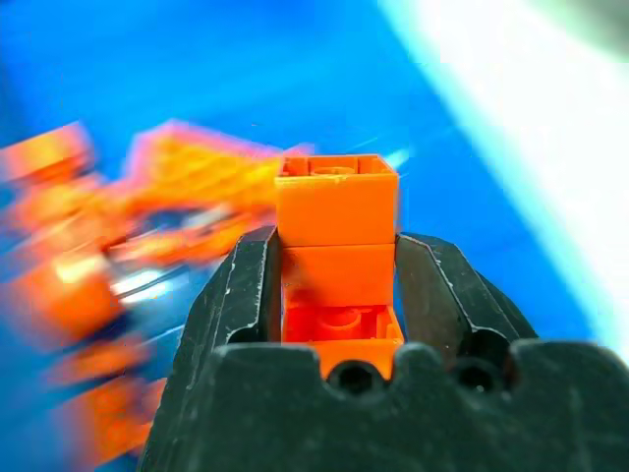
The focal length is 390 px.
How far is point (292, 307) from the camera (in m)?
0.114
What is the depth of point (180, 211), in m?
0.187
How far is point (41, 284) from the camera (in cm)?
16.5
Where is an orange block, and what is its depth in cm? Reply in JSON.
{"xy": [337, 201], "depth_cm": 10.3}
